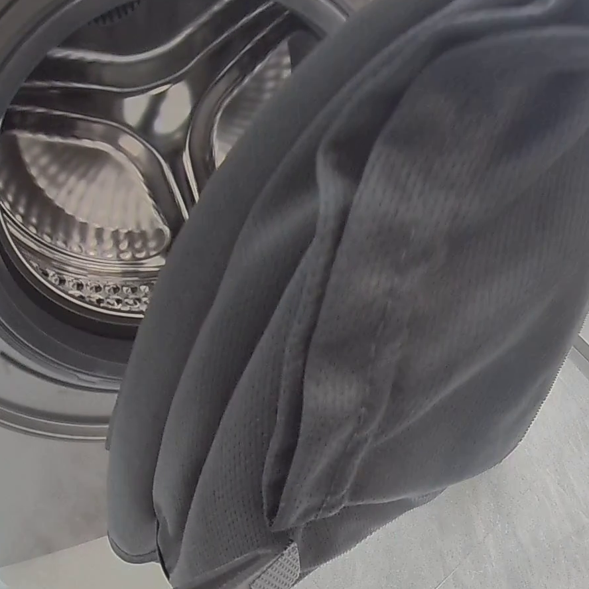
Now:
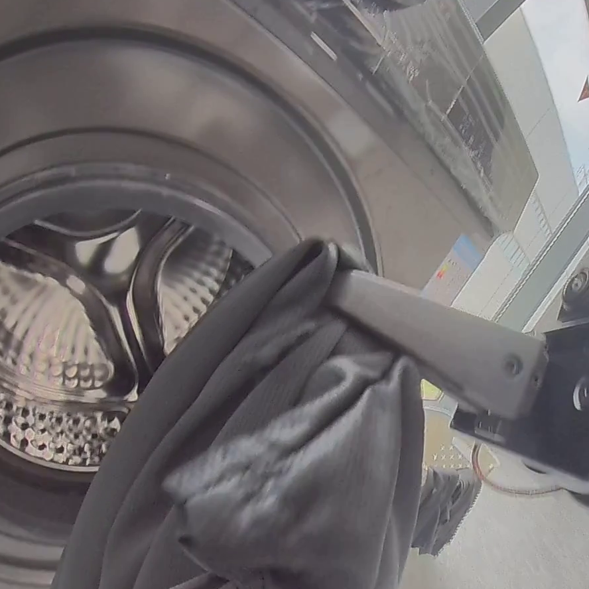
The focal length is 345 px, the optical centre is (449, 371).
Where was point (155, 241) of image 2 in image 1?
[208, 95]
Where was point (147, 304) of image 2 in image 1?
[203, 161]
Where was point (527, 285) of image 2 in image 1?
hidden
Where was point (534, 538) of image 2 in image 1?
[577, 421]
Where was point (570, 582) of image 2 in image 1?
out of view
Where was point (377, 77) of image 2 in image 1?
out of view
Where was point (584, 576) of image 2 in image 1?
out of view
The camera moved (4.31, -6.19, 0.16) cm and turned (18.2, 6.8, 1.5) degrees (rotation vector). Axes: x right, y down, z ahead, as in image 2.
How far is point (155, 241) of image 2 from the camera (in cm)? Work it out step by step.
Match in image 1: (208, 95)
Lens distortion: too large to triangulate
Depth ≈ 33.9 cm
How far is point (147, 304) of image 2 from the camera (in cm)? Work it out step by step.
Match in image 1: (203, 161)
Lens distortion: too large to triangulate
Depth ≈ 38.2 cm
